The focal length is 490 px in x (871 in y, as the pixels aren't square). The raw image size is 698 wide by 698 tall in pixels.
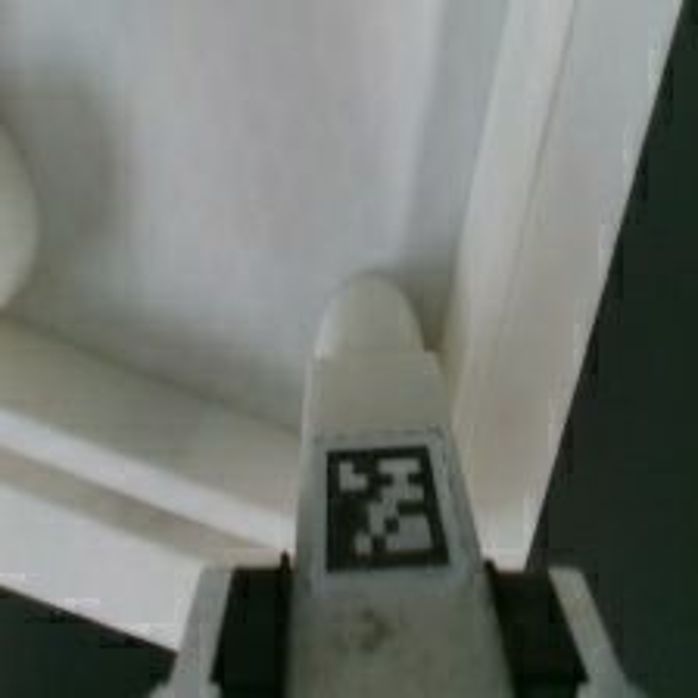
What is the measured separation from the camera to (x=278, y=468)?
0.450 feet

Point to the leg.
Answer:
(384, 422)

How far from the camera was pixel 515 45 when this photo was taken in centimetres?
11.1

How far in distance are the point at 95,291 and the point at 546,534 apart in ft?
0.464

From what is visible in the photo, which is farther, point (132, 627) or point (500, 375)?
point (132, 627)

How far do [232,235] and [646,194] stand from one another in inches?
4.36

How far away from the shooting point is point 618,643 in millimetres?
166

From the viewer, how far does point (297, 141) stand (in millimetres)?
128

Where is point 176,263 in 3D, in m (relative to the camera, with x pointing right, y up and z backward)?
(-0.049, 0.012, -0.136)

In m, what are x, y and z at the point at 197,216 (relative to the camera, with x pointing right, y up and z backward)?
(-0.042, 0.019, -0.133)

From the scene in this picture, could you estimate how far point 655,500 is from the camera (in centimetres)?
15.2

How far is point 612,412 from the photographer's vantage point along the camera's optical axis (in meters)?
0.146

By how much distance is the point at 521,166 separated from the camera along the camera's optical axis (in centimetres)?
10.5

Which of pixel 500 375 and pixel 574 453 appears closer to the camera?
pixel 500 375

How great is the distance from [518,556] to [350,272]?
0.202 feet

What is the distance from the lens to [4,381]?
127 millimetres

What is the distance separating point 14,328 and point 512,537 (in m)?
0.141
